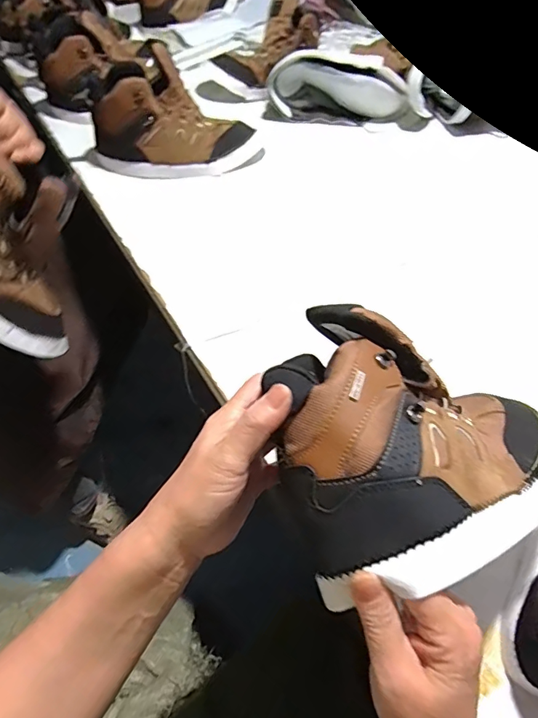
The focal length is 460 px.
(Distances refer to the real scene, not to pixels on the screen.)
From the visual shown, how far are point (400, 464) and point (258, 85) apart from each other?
0.943 metres

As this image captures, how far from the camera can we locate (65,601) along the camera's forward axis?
273mm

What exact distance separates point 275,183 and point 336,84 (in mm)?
227

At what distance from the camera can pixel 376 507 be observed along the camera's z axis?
0.240 m

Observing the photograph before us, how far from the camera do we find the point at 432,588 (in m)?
0.226

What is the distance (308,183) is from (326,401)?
649 millimetres

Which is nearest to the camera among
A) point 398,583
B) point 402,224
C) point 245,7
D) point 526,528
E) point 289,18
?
point 398,583

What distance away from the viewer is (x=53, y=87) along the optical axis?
33.50 inches

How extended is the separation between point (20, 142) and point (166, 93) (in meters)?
0.263

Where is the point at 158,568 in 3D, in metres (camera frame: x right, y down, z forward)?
(-0.064, 0.121, 0.264)

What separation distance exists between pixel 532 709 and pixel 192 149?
31.89 inches

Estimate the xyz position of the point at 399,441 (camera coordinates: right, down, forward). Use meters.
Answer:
(0.072, 0.046, 0.253)

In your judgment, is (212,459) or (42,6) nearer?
(212,459)

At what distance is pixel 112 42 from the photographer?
85.9cm

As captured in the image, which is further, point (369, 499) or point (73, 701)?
point (73, 701)

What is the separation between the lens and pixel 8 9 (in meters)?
1.044

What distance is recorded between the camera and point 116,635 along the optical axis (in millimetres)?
270

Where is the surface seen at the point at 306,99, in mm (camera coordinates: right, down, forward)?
(75, -517, 912)

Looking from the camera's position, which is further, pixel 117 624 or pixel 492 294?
pixel 492 294

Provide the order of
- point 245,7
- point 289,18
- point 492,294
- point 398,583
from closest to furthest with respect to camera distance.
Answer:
1. point 398,583
2. point 492,294
3. point 289,18
4. point 245,7

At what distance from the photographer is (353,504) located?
24.3cm

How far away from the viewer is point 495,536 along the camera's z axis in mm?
245

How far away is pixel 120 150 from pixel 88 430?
53.9 cm
